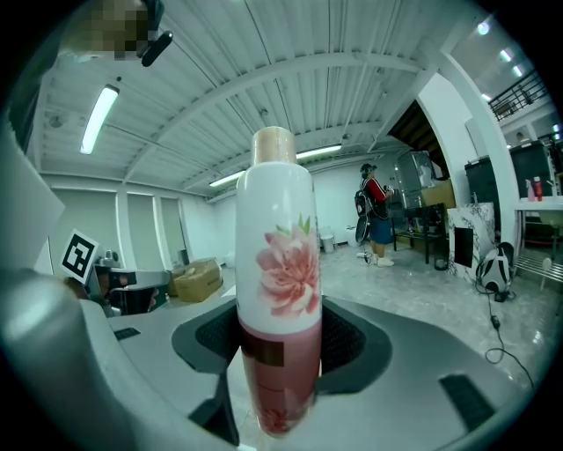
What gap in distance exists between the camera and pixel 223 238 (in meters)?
4.691

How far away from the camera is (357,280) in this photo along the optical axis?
1.702 meters

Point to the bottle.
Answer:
(279,299)

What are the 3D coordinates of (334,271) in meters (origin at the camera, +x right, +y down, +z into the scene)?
(0.946, 0.791, 2.240)

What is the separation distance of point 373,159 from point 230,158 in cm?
429.0

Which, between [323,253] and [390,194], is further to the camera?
[323,253]

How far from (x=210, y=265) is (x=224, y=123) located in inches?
102.75

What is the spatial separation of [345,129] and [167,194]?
4.591 m

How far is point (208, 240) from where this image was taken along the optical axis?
4.194 m

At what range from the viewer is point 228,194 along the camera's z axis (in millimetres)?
4157

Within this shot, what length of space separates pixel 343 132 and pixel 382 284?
279.6 centimetres

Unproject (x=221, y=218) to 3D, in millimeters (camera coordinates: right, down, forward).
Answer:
(-2254, -330, 4658)

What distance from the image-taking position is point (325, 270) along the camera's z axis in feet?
7.804

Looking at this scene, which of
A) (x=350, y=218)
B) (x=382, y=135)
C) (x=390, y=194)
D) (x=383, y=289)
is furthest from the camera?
(x=350, y=218)

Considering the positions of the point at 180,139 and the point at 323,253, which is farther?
the point at 323,253

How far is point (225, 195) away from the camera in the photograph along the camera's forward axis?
4.165 meters

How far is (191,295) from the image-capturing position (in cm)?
191.4

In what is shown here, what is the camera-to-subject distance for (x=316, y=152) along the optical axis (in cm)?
274.0
